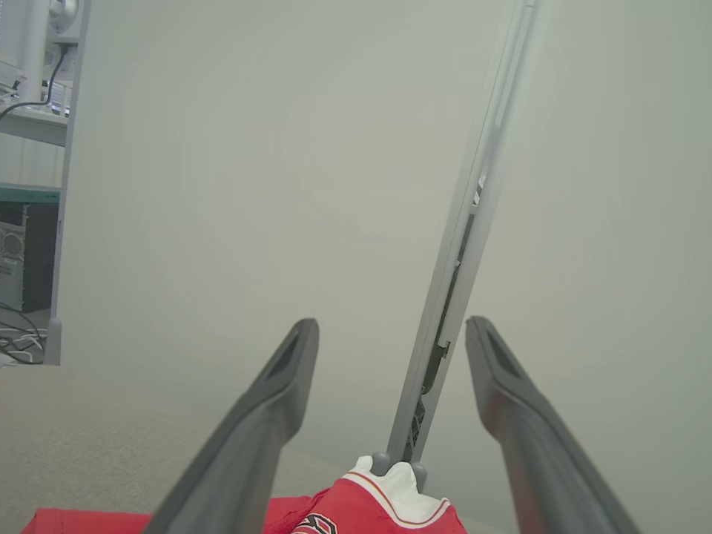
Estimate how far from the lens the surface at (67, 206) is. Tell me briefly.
Depth: 98.5 cm.

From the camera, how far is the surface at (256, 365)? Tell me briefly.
Looks like 81.0 cm.

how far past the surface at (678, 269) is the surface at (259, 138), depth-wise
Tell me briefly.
The gap is 26.2 cm.

